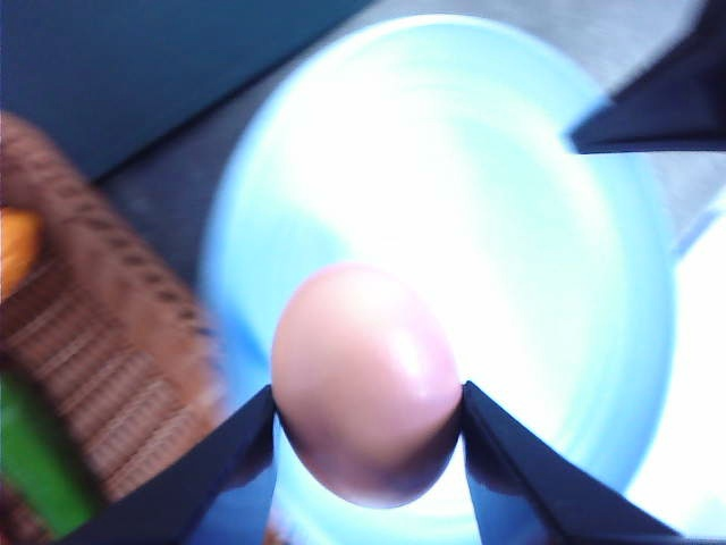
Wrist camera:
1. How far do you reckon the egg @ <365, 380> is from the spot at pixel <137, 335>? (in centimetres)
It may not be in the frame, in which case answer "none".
20.7 cm
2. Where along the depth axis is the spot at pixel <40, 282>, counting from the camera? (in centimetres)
26.9 cm
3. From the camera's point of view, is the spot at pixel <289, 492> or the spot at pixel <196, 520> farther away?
the spot at pixel <289, 492>
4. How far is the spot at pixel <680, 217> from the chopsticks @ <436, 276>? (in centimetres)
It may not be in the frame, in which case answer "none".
none
